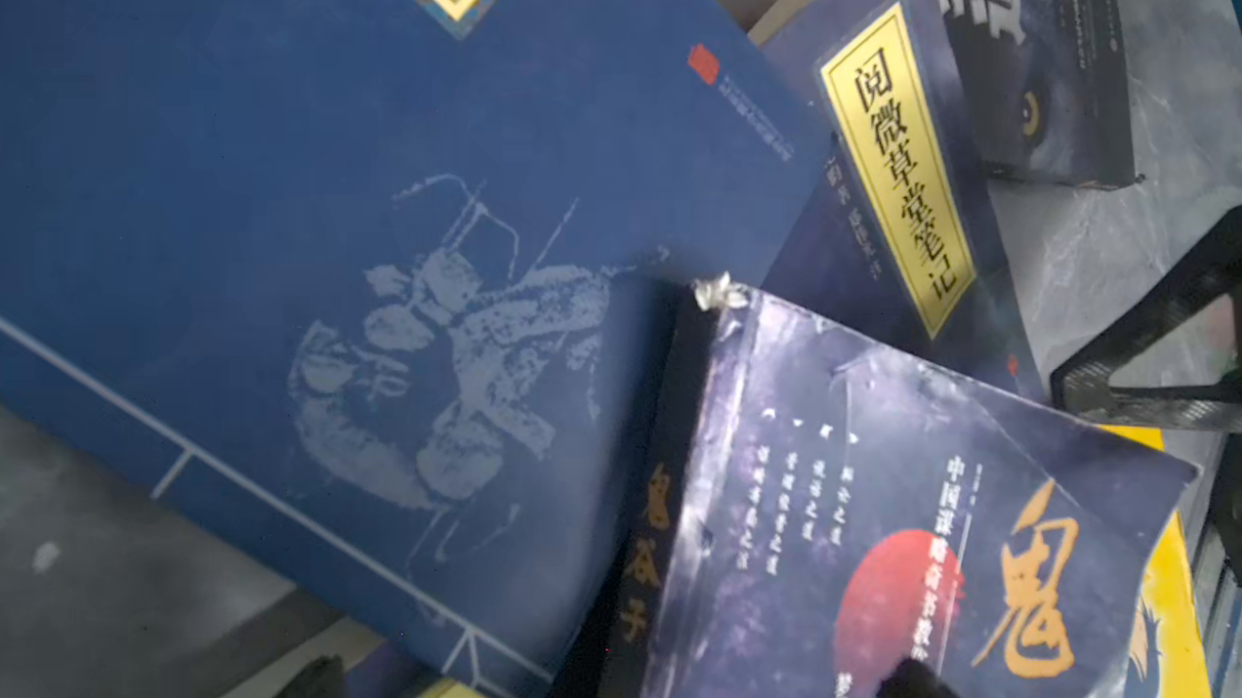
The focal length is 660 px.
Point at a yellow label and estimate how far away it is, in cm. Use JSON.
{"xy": [870, 79], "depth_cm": 18.0}
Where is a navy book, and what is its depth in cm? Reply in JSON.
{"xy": [239, 100], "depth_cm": 10.0}
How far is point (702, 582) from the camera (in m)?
0.113
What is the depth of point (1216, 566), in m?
0.357
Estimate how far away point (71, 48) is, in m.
0.092
